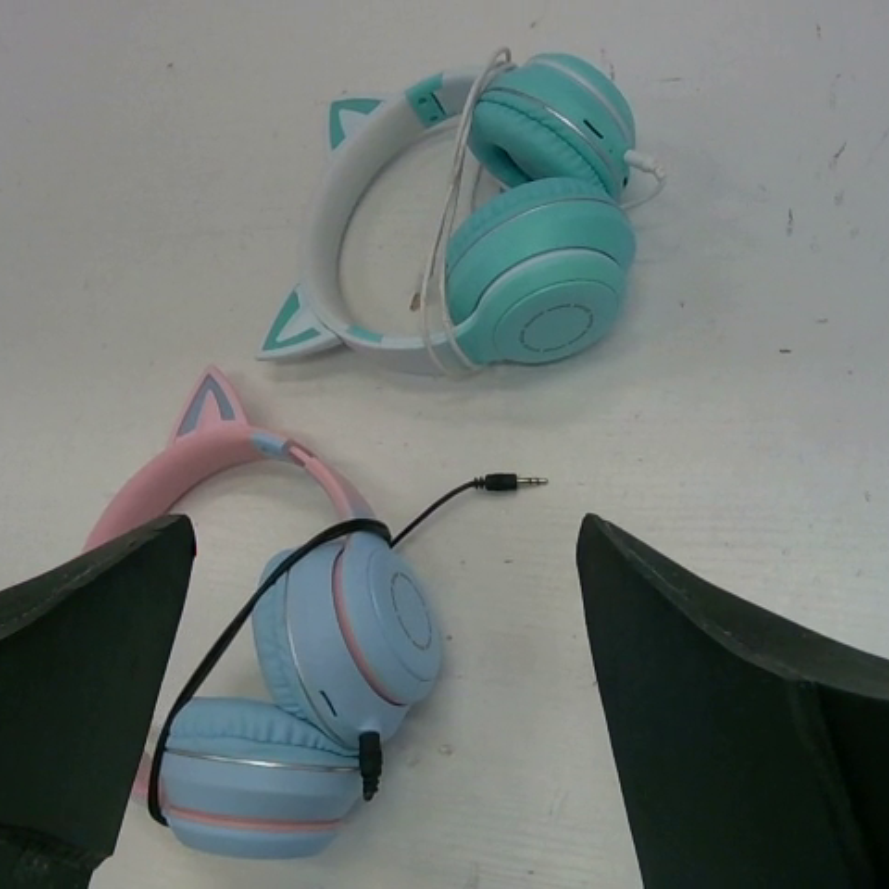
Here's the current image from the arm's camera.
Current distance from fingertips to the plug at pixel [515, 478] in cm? Approximately 20.5 cm
